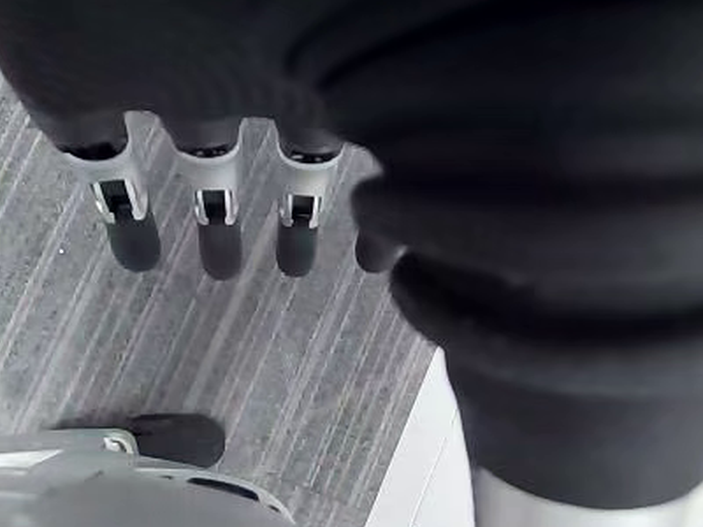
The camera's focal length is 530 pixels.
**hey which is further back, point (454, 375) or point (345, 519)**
Point (345, 519)

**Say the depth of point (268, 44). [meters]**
Approximately 0.063m

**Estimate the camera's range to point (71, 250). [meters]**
Approximately 0.488m

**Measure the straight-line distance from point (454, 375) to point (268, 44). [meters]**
Approximately 0.046m

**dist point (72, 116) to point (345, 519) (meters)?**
Approximately 0.596m

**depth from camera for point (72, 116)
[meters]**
Approximately 0.096m

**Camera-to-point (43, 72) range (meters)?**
Approximately 0.079m

